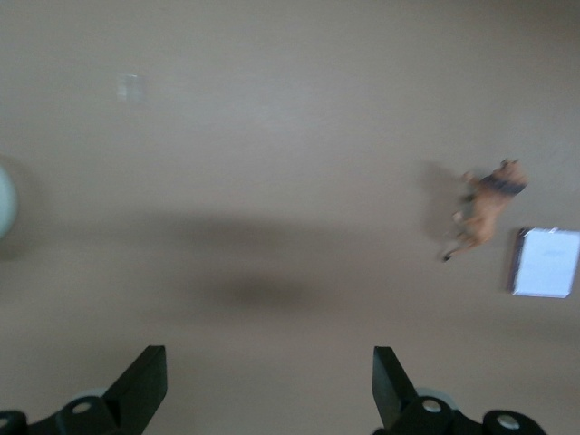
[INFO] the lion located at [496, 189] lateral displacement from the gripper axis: 22.9 cm to the right.
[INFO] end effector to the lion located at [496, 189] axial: 22.0 cm.
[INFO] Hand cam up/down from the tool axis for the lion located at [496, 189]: Up.
